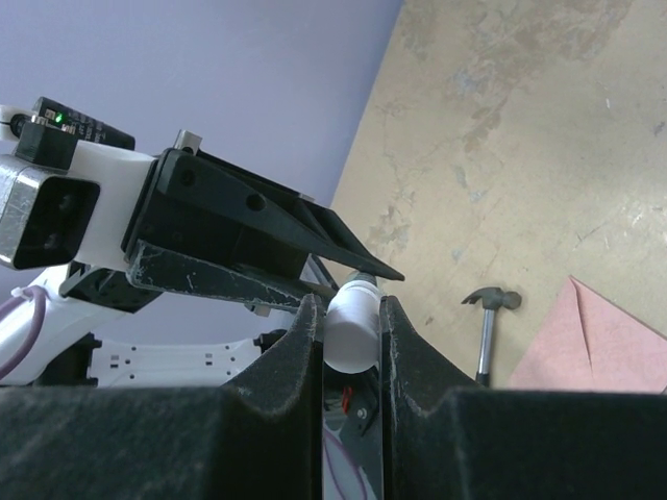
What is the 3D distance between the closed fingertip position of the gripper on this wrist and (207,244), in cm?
11.8

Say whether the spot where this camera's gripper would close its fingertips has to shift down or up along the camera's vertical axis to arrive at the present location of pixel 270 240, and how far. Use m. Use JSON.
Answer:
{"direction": "up", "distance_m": 0.034}

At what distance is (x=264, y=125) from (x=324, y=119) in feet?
0.346

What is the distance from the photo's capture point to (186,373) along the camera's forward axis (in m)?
0.556

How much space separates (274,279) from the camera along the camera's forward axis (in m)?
0.231

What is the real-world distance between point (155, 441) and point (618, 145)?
422mm

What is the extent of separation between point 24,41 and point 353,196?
0.492 metres

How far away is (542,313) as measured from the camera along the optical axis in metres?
0.404

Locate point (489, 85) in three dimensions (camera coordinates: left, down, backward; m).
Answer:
(-0.177, -0.186, -0.503)

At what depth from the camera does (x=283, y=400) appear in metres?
0.076

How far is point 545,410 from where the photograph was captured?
0.033m

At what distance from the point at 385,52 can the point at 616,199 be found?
52.7cm

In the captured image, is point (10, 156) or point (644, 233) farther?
point (644, 233)

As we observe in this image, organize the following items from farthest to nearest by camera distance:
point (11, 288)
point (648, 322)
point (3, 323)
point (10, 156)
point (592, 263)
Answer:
point (11, 288)
point (3, 323)
point (592, 263)
point (648, 322)
point (10, 156)

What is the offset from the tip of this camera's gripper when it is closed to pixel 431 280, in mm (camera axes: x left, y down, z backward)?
(-114, 9, -401)

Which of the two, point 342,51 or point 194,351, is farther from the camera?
point 342,51

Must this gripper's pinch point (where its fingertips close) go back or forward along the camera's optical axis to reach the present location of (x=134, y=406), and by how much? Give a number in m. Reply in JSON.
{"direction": "back", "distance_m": 0.113}

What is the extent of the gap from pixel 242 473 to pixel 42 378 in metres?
0.534

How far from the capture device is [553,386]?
14.96 inches

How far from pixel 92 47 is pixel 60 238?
1.791 ft

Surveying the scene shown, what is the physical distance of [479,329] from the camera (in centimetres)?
46.8

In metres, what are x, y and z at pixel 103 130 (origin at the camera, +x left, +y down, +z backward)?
(0.133, -0.069, -0.270)

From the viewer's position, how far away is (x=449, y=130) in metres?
0.555

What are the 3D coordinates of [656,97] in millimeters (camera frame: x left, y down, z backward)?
(-252, -120, -338)

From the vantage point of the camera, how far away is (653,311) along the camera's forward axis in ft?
1.048

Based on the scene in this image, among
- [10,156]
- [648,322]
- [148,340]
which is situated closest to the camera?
[10,156]
